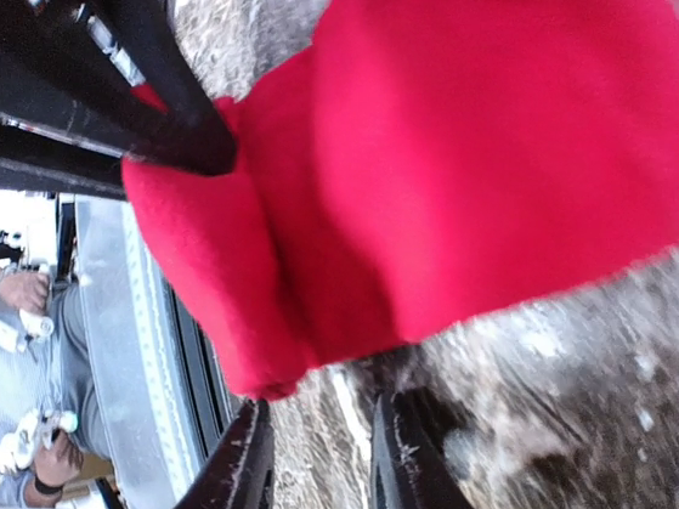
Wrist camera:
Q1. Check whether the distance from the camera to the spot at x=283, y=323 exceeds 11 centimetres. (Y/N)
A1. N.

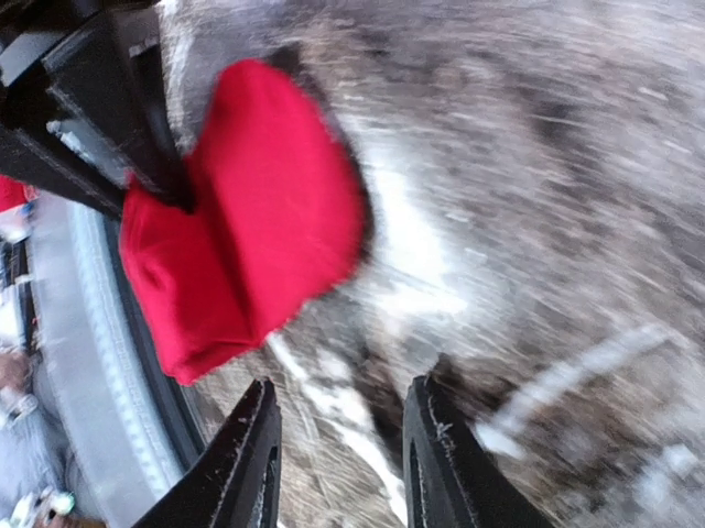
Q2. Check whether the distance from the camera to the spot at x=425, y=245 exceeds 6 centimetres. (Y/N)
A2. Y.

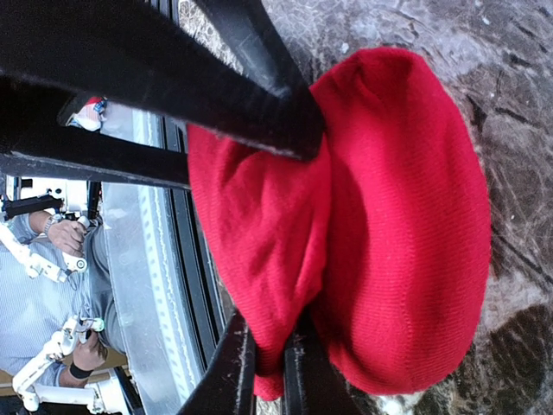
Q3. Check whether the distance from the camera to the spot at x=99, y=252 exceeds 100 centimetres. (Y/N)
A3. N.

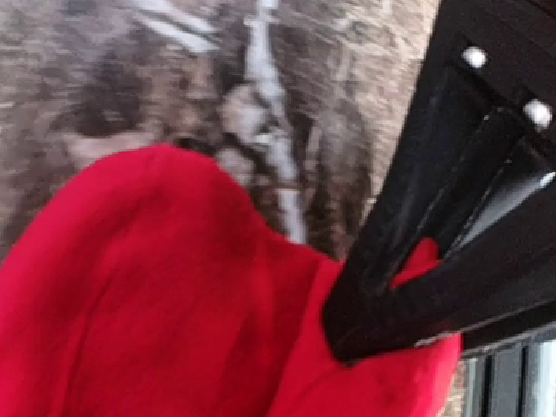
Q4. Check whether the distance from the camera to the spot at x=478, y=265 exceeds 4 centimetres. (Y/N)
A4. Y.

